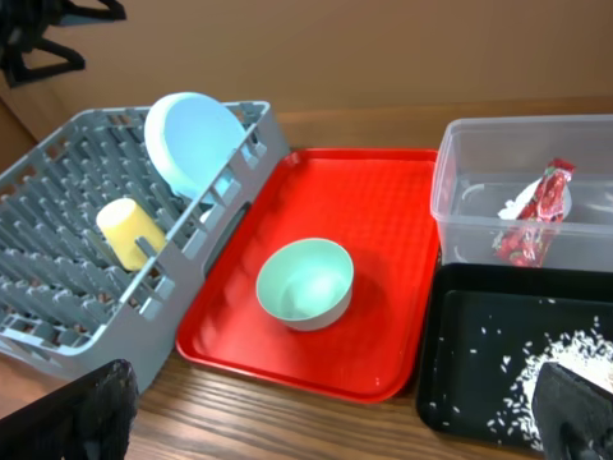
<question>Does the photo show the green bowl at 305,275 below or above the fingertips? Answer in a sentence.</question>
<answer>In the photo, the green bowl at 305,275 is above the fingertips.</answer>
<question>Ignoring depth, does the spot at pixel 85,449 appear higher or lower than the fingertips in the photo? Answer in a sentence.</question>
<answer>The spot at pixel 85,449 is lower in the photo.</answer>
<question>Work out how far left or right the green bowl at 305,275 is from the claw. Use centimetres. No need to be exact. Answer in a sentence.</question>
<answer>Measured left/right from the fingertips, the green bowl at 305,275 sits 4 centimetres left.</answer>
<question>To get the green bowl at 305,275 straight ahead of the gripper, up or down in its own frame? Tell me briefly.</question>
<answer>Move the gripper down.</answer>
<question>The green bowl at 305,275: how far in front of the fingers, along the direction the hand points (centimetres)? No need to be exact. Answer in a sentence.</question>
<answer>The gripper's remaining advance to be level with the green bowl at 305,275 is 39 centimetres.</answer>
